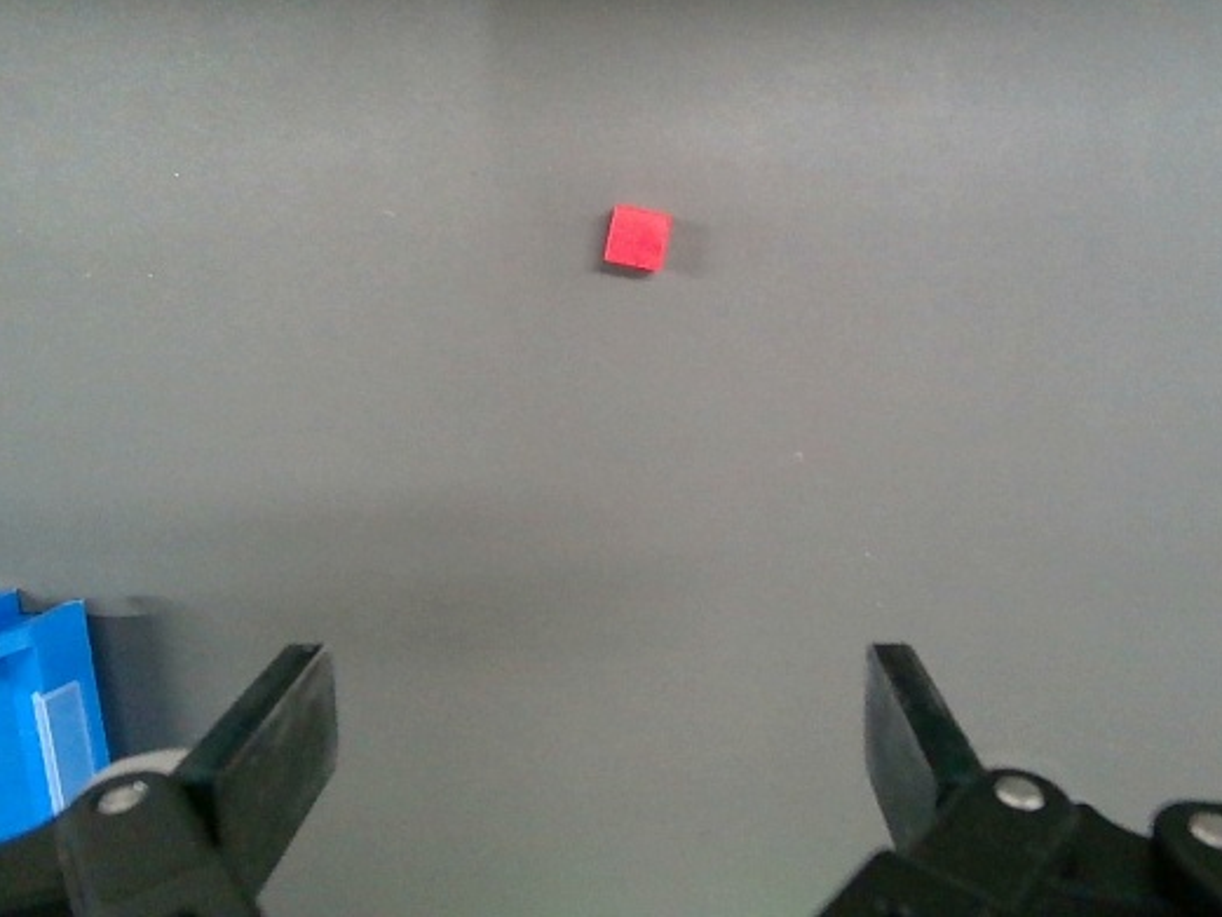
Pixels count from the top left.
<question>To pick up the red cube at pixel [639, 231], how wide is it across?
[A] 26 millimetres [B] 39 millimetres</question>
<answer>B</answer>
<question>Give the depth of the red cube at pixel [639, 231] relative to the camera.
[A] 274 millimetres [B] 583 millimetres</question>
<answer>B</answer>
